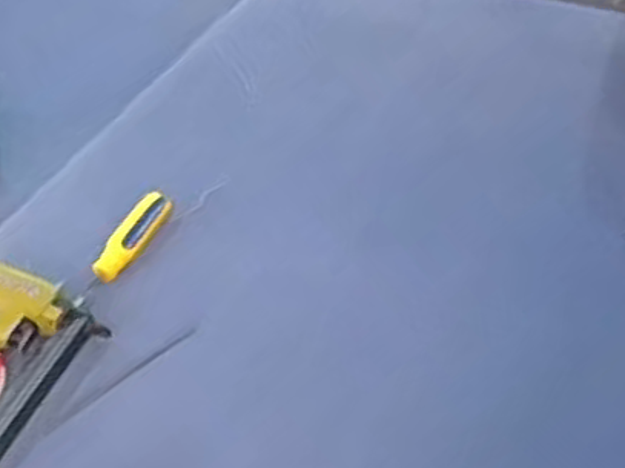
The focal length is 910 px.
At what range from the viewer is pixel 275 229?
94.5 centimetres

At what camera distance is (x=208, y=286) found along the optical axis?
906mm

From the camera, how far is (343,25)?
127.3 centimetres

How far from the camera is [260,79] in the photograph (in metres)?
1.193

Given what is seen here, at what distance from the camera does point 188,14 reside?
145.4cm

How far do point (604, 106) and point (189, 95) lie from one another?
0.502 m

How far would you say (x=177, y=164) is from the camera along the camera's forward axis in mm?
1023

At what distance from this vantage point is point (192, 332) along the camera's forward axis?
87.7 centimetres

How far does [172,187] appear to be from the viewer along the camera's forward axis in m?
0.995

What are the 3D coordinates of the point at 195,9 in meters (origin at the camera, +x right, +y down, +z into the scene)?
(-0.169, -0.338, 1.461)

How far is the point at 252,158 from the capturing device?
103.4 centimetres

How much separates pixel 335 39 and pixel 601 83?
14.58 inches

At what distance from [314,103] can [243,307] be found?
33.4 cm

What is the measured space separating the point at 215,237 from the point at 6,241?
20.9cm

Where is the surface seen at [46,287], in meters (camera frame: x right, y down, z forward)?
(-0.230, 0.050, 0.845)

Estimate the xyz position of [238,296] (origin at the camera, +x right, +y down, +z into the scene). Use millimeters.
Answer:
(-68, 63, 898)
